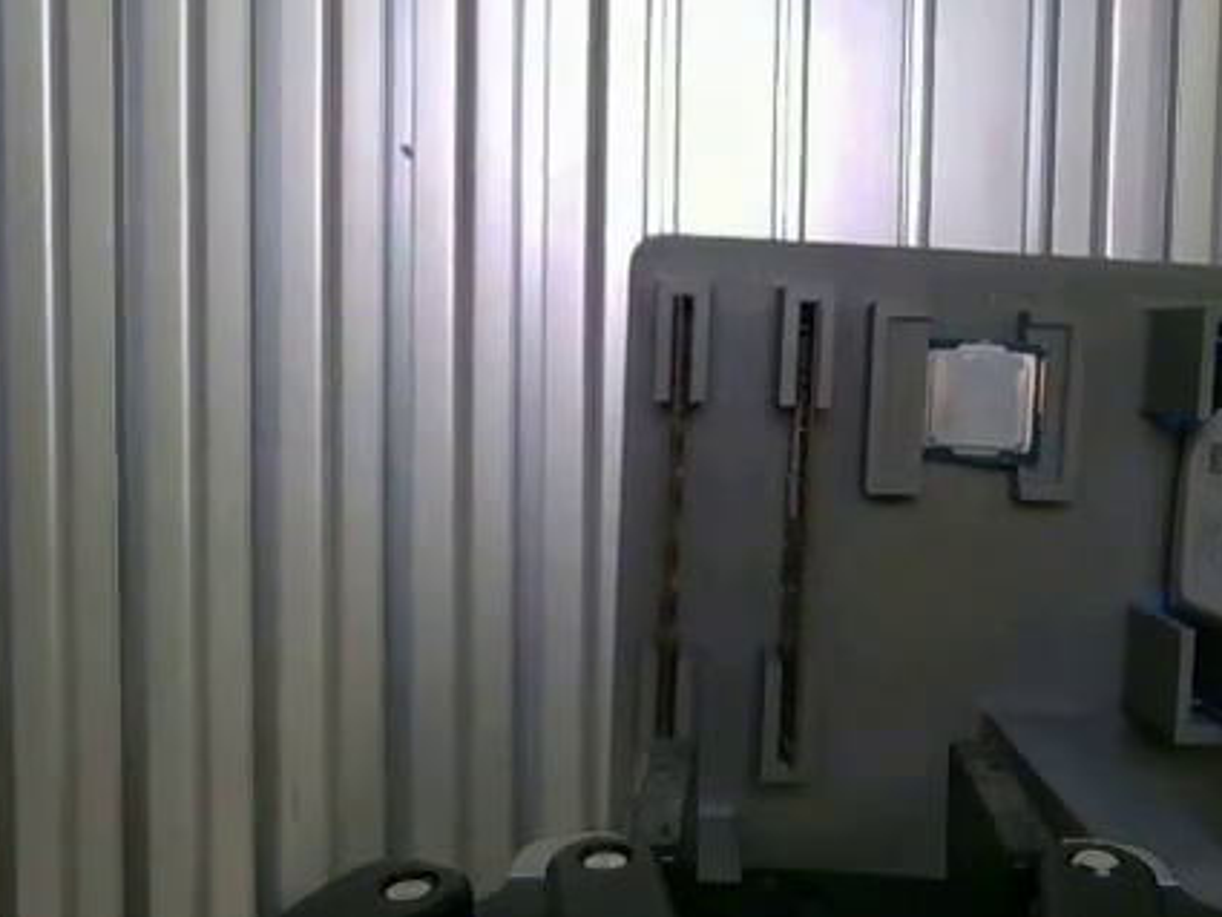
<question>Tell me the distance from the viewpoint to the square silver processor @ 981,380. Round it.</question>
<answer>~13 in</answer>
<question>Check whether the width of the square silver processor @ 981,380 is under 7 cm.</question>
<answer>yes</answer>
